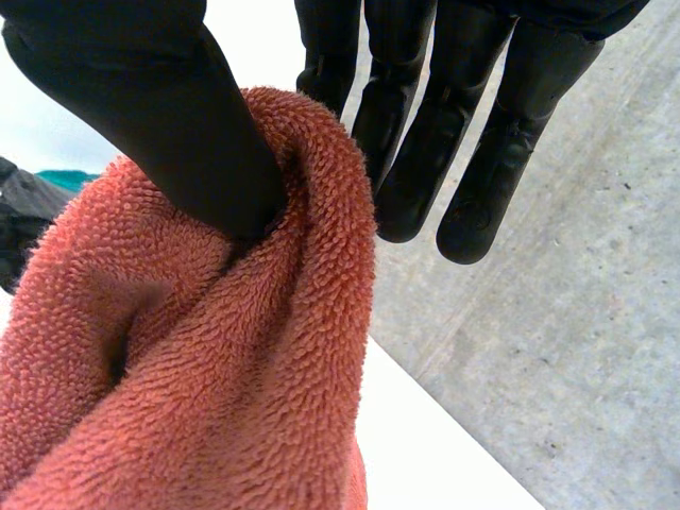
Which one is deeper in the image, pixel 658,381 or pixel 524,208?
pixel 524,208
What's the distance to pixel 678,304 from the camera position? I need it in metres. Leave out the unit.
0.514
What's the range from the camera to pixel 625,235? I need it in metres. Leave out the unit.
0.552
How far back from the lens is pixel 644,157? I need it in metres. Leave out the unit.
0.545
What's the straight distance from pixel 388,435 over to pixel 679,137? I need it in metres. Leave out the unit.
0.530
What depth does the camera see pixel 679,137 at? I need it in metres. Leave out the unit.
0.525
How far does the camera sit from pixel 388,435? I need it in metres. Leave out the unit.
0.540
